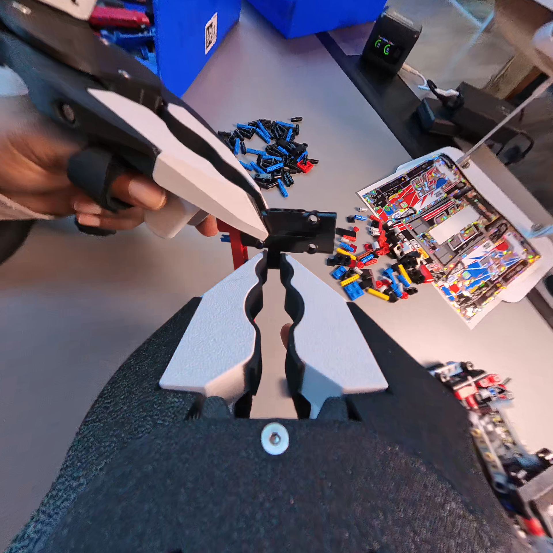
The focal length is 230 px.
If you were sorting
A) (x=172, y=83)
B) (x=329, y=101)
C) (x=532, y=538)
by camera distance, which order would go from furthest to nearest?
(x=329, y=101) → (x=172, y=83) → (x=532, y=538)

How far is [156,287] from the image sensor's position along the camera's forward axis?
0.205m

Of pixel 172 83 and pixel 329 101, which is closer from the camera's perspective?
pixel 172 83

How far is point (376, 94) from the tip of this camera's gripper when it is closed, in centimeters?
41.5

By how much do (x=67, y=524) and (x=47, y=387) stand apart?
0.182 m

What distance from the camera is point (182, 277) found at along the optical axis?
21.3 centimetres

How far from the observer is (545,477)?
0.160 metres

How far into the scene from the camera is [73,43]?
112 mm

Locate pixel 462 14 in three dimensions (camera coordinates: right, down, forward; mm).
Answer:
(2124, -2981, 2643)

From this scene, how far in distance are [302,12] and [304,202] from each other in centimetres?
34.6

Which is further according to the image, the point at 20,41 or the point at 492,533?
the point at 20,41

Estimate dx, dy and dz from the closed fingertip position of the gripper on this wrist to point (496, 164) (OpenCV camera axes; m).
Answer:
(0.370, -0.173, 0.238)

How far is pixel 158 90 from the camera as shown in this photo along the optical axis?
143 millimetres

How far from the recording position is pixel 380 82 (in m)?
0.410

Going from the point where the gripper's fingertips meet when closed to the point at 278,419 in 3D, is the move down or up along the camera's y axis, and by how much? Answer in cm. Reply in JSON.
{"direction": "down", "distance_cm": 4.7}

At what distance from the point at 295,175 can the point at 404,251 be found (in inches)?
6.23

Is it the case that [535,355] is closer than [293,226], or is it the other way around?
[293,226]

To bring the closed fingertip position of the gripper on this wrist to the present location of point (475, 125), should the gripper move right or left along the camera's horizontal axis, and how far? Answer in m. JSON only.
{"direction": "right", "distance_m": 0.310}

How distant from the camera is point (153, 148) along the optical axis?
10.4cm

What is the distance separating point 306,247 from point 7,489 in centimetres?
23.5

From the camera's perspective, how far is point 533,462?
176 millimetres

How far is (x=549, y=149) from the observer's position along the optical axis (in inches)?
75.16

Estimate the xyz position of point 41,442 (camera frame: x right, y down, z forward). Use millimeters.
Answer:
(-155, 110, 153)

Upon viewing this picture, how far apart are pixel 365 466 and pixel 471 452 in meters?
0.026

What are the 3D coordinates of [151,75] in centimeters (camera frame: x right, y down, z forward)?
(-8.0, -12.8, 14.8)

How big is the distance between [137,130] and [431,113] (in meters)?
0.449

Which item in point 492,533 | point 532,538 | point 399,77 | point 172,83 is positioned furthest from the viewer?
point 399,77
